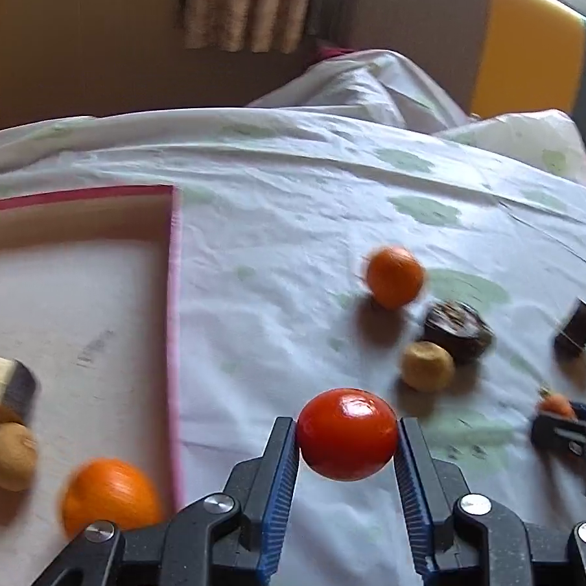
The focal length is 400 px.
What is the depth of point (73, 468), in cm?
13.2
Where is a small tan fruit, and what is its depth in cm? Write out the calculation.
Pixel: (427, 365)
Edges: (400, 367), (454, 367)
Span in the image = 454 - 400 = 54 px
Real span ~ 2.7 cm
Depth = focal length * real span / span in the image = 400 * 2.7 / 54 = 20.0 cm
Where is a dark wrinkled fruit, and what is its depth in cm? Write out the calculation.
Pixel: (456, 327)
Edges: (428, 310), (485, 351)
Span in the image = sqrt((485 - 428)**2 + (351 - 310)**2) = 70 px
Real span ~ 4.0 cm
Depth = focal length * real span / span in the image = 400 * 4.0 / 70 = 22.9 cm
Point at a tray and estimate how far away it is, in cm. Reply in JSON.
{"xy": [63, 283], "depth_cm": 19.5}
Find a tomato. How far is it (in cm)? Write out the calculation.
Pixel: (345, 430)
Edges: (296, 434), (397, 434)
Span in the image = 397 - 296 = 101 px
Real span ~ 2.9 cm
Depth = focal length * real span / span in the image = 400 * 2.9 / 101 = 11.5 cm
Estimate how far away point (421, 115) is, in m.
0.707
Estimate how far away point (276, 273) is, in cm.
24.3
